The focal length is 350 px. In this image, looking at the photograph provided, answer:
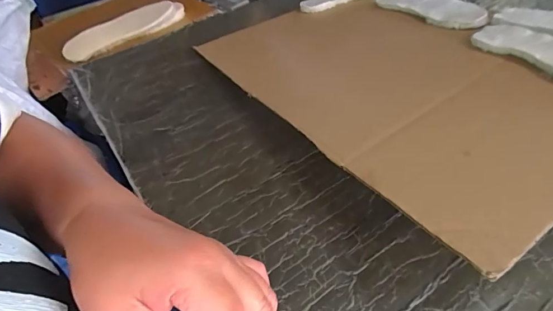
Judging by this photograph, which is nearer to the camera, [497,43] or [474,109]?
[474,109]

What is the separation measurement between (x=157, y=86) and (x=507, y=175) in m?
0.693

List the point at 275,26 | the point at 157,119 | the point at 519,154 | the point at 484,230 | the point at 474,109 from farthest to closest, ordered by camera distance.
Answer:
the point at 275,26, the point at 157,119, the point at 474,109, the point at 519,154, the point at 484,230

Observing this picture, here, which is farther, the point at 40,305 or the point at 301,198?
the point at 301,198

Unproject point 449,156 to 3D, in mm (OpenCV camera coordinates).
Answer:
(216, 1, 414)

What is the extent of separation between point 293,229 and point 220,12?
2.368ft

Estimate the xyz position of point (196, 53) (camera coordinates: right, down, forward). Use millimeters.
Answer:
(-183, -240, 854)

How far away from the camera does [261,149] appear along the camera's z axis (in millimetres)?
626

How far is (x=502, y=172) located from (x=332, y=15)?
62.8 centimetres

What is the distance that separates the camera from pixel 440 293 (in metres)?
0.423

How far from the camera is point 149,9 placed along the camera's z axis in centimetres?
95.9

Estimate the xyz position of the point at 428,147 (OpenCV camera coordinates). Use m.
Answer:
(0.198, -0.010, 0.434)

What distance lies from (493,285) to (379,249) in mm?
147

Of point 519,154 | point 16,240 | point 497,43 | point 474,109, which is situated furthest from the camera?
point 497,43

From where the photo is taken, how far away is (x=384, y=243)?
48.0cm

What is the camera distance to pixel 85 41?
944 millimetres

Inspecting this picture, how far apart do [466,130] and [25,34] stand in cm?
91.6

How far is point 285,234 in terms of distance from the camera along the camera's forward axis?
51.3 cm

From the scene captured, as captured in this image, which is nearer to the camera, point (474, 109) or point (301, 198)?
point (474, 109)

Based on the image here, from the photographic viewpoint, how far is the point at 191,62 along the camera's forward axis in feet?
2.746

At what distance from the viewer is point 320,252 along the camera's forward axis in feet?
1.598

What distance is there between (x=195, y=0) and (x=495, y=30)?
2.767ft

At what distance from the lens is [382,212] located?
511 millimetres
